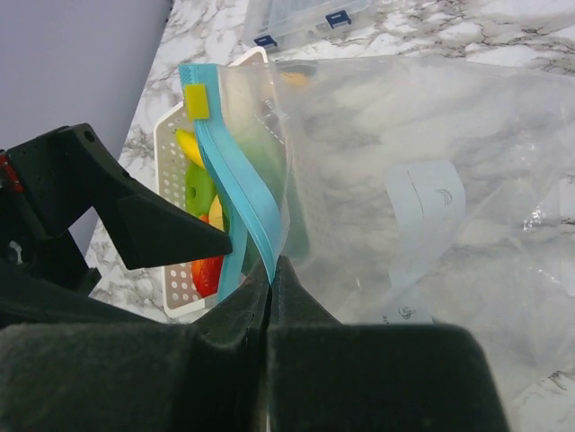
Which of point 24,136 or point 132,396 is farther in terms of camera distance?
point 24,136

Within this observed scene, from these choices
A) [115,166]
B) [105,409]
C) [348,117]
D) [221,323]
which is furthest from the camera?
[348,117]

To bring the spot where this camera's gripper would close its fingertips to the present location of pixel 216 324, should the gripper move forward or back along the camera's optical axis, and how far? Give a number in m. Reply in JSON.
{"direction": "back", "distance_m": 0.070}

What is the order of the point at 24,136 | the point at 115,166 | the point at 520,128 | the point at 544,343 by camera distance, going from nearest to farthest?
1. the point at 115,166
2. the point at 544,343
3. the point at 520,128
4. the point at 24,136

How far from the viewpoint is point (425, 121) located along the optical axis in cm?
38.6

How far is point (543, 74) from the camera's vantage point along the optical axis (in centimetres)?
33.6

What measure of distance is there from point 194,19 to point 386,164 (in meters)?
0.539

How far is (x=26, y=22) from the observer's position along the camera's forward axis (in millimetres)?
606

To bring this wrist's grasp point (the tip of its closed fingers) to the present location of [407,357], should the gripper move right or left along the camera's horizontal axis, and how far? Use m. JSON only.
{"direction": "right", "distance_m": 0.017}

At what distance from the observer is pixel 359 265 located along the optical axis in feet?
1.265

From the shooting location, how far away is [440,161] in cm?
36.9

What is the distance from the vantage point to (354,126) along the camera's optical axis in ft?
1.357

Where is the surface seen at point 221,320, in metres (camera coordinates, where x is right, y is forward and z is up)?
(-0.016, 0.081, -0.024)

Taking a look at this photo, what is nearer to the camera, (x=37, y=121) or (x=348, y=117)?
(x=348, y=117)

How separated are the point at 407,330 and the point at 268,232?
0.088 meters

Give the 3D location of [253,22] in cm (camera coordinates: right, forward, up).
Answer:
(-5.4, 52.8, 29.5)

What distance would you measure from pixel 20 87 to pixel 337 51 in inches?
21.81

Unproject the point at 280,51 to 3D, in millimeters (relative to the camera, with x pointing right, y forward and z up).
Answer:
(-14, 535, 253)

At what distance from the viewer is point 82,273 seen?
0.221m

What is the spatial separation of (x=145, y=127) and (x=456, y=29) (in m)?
0.561

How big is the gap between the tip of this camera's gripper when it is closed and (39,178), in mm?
136

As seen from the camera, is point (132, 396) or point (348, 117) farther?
point (348, 117)

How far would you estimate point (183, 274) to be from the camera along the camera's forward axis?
1.479ft

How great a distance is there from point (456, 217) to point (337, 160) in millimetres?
143

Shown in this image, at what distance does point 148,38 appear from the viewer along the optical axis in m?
0.781

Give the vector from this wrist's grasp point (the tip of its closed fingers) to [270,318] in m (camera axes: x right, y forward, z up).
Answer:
(0.001, -0.063, -0.005)

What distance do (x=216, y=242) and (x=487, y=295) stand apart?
0.247 m
